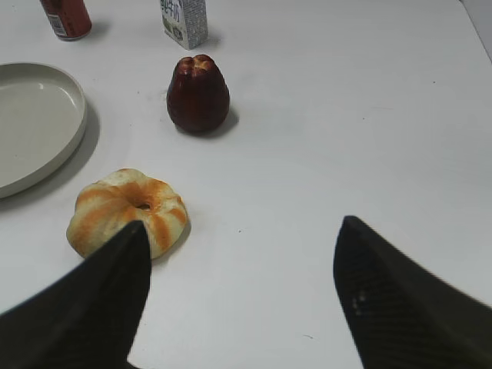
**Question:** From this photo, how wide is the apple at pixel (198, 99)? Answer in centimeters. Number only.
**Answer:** 6.8

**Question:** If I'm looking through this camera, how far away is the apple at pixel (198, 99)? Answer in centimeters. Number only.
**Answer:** 40.9

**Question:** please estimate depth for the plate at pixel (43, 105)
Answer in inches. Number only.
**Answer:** 18.5

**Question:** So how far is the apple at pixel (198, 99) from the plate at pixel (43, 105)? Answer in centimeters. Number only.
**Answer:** 20.9

